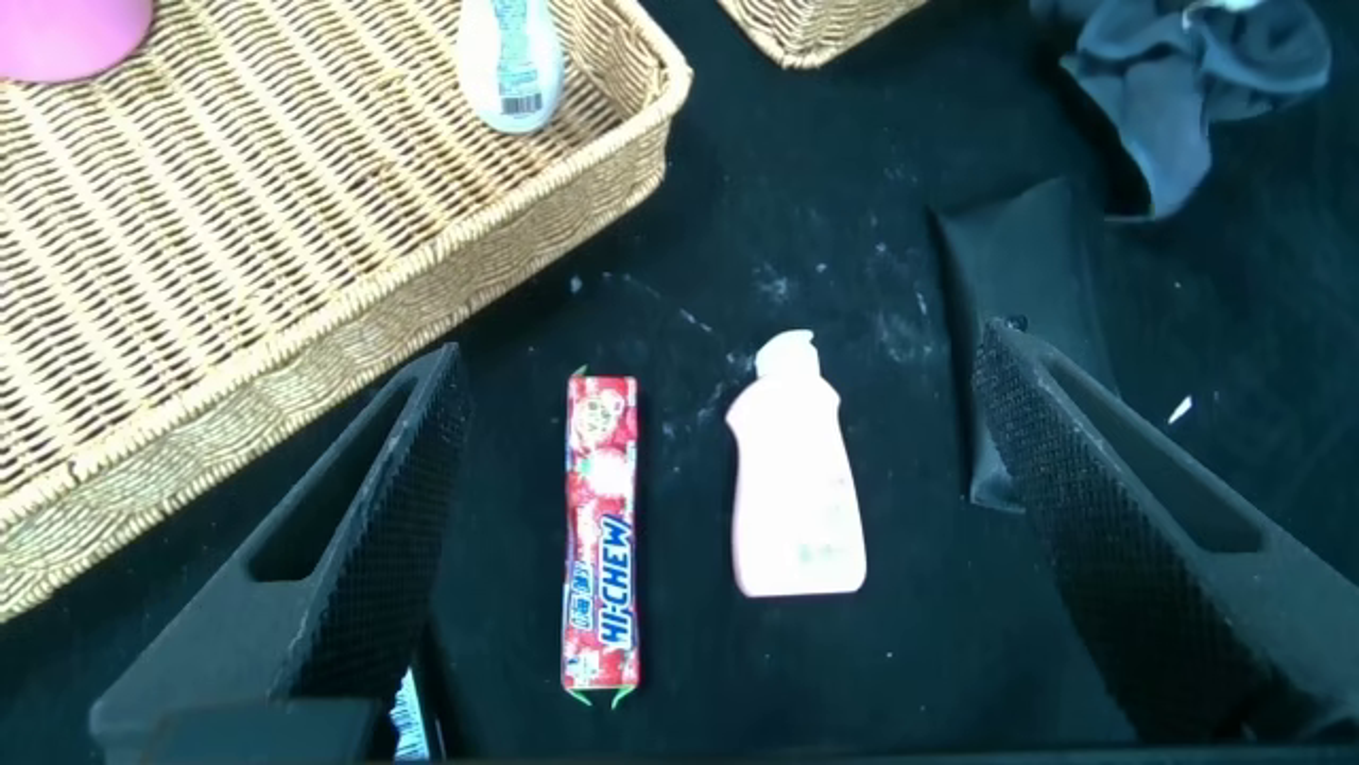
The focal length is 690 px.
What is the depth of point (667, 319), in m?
0.331
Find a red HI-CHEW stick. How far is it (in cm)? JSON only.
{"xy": [601, 657], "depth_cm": 26.4}
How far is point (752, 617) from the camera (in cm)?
29.3
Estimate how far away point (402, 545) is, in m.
0.091
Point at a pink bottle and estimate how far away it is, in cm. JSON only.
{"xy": [799, 555], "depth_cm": 27.4}
